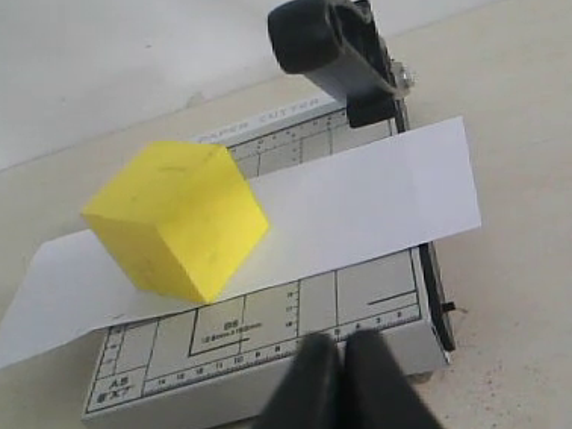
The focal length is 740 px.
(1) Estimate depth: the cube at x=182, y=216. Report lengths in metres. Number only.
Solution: 0.364
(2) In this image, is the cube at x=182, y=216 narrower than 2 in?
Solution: no
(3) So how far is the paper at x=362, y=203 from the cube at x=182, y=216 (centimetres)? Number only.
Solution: 9.9
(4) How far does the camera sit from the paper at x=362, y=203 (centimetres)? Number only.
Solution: 40.7
